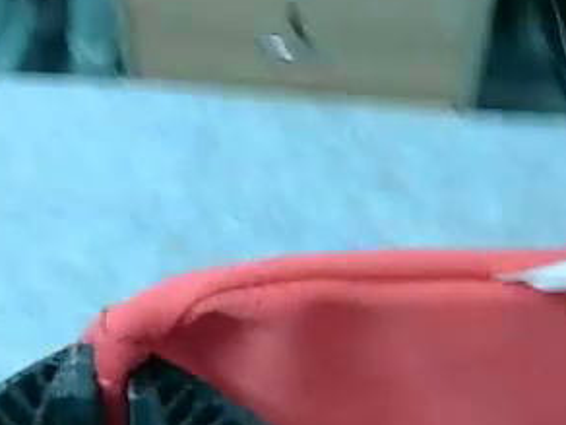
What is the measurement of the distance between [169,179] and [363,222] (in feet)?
0.373

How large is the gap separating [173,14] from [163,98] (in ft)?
2.302

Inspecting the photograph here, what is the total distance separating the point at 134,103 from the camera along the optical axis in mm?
559

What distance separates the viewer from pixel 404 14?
3.902 feet

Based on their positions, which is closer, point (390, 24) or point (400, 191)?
point (400, 191)

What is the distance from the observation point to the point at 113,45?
55.60 inches

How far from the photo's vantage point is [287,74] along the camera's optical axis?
128.1 centimetres

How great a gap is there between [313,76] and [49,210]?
2.708 ft

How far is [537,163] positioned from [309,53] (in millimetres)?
756

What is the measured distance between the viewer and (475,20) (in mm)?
1186

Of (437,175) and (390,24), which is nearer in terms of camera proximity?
(437,175)

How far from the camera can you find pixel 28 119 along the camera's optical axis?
21.54 inches

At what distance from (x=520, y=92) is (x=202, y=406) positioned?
59.68 inches

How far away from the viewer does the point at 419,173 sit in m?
0.522

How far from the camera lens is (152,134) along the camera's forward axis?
0.540 metres

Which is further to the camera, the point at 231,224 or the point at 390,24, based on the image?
the point at 390,24

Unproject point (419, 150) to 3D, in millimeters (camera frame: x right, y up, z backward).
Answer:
(78, 36, -535)

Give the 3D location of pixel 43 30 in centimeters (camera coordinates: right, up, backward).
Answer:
(-42.4, 32.6, -153.0)

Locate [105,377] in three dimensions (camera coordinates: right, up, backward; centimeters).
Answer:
(-2.6, -2.4, -12.7)

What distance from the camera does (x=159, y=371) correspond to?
0.128 metres

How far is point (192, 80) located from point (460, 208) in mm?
860
